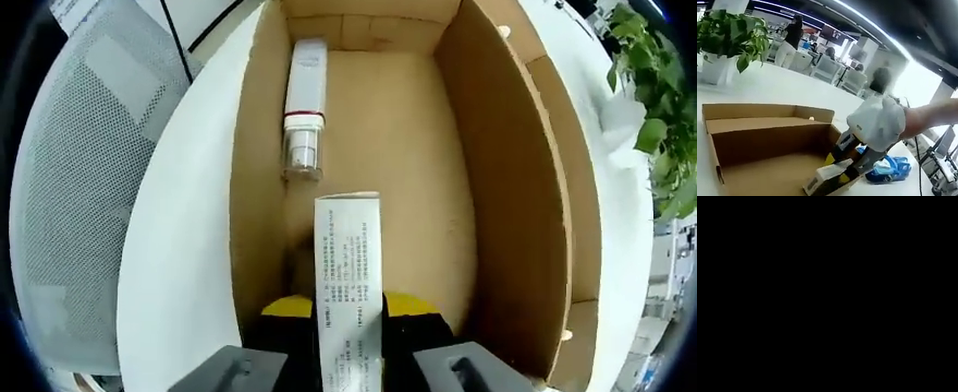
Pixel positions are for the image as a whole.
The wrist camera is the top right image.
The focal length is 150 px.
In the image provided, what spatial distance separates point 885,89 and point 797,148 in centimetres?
352.9

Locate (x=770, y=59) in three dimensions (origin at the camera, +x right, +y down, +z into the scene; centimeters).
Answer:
(-110.7, -82.8, 281.2)

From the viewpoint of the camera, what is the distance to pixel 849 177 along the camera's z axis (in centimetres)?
24.8

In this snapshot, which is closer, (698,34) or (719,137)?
(719,137)

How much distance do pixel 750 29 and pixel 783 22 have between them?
20.465 feet

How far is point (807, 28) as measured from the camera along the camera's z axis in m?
5.787

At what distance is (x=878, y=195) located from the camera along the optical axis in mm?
345

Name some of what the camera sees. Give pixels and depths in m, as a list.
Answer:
- potted green plant (727, 35): 0.354 m
- brown cardboard shoe box (753, 140): 0.232 m
- carton (822, 175): 0.231 m

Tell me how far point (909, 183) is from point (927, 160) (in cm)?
63.9

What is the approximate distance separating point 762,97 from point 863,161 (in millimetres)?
433

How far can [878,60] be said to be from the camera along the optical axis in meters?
5.727

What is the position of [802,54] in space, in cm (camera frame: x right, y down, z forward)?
(-47.6, -89.6, 291.6)

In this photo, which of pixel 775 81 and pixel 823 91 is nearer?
pixel 775 81

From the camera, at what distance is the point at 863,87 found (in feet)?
11.660

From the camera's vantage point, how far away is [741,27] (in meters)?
0.364

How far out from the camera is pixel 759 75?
72.0 centimetres

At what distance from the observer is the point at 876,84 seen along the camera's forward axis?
348.8cm

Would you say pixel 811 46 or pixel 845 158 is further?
pixel 811 46
